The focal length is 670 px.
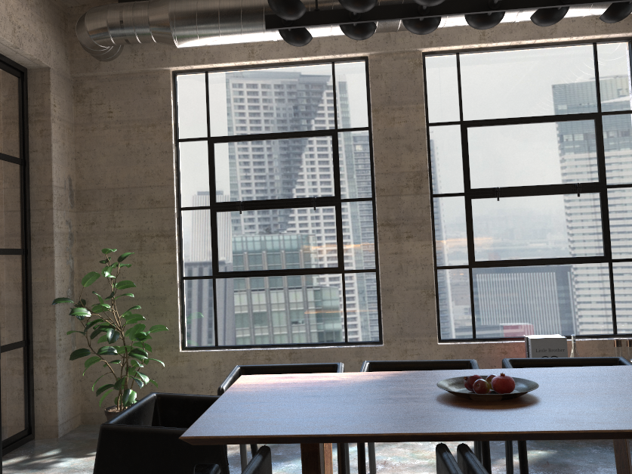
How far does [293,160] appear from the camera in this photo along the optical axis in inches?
234

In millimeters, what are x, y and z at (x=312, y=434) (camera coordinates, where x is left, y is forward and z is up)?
(15, 2463, -718)

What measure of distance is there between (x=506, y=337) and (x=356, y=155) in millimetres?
2014

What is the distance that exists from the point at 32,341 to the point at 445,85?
415 centimetres

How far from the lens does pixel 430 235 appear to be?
5.79 m

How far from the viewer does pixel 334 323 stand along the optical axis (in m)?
5.89

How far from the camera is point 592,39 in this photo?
5.78 meters

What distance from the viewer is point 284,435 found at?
2467 millimetres

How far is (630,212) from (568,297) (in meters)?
0.89

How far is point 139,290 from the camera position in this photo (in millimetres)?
5943

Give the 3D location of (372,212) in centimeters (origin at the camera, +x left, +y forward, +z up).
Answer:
(-49, 589, 21)

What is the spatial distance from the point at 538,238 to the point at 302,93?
2.40 m

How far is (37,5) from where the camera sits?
541 cm

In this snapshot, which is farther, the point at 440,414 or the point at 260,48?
the point at 260,48

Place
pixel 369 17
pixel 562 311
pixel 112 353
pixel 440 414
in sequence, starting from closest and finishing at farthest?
pixel 440 414
pixel 369 17
pixel 112 353
pixel 562 311

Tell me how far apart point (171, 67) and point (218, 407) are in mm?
3824

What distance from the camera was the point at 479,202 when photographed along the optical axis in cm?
583

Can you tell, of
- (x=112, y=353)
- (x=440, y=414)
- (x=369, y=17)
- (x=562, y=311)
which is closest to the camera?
(x=440, y=414)

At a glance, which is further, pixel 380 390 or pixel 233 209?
pixel 233 209

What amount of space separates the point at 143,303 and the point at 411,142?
276 cm

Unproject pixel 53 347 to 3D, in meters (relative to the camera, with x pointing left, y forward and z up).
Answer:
(2.19, 5.54, -0.92)

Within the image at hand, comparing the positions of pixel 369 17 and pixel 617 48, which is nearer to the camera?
pixel 369 17

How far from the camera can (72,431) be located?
5720mm
